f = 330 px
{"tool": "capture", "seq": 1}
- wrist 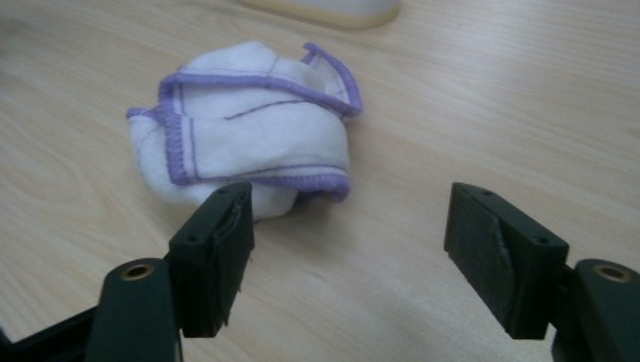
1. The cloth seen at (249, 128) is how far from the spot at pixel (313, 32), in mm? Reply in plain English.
Straight-line distance, the spot at pixel (313, 32) to the cloth seen at (249, 128): 156 millimetres.
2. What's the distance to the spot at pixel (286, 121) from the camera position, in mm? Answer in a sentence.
Along the camera's viewing axis, the spot at pixel (286, 121) is 147 millimetres out.
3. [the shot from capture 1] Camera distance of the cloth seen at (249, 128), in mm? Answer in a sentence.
The photo places the cloth seen at (249, 128) at a depth of 144 millimetres.
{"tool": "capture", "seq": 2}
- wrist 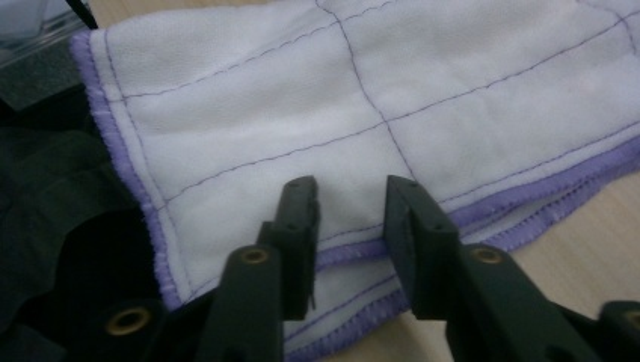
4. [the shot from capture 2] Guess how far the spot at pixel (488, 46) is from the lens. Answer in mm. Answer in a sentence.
The range from the camera to the spot at pixel (488, 46) is 156 millimetres.
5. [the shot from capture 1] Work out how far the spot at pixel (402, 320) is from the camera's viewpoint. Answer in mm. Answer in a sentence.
Relative to the camera, the spot at pixel (402, 320) sits at a depth of 135 millimetres.
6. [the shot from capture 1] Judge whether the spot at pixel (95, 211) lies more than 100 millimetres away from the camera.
yes
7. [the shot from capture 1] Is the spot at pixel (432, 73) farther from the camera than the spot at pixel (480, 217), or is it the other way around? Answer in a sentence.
Of the spot at pixel (432, 73) and the spot at pixel (480, 217), the one farther from the camera is the spot at pixel (432, 73).
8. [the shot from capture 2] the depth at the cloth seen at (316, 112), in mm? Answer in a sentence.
The camera is separated from the cloth seen at (316, 112) by 141 millimetres.
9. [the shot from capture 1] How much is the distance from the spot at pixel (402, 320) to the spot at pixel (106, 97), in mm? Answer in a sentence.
The actual distance between the spot at pixel (402, 320) and the spot at pixel (106, 97) is close to 258 millimetres.
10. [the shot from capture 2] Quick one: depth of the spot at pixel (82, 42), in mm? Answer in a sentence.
The camera depth at the spot at pixel (82, 42) is 134 millimetres.
